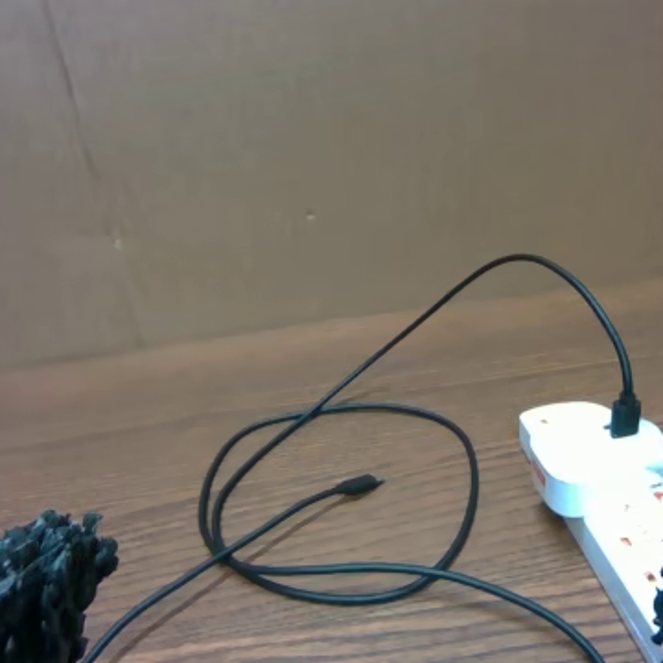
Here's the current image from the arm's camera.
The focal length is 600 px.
How far do the fingertips need to slide left or right to match up with the adapter at pixel (625,418) in centimeters? A rough figure will do. Answer: Right 12 centimetres
Would the gripper still be short of the adapter at pixel (625,418) after advancing 40 centimetres in the direction it points? Answer: No
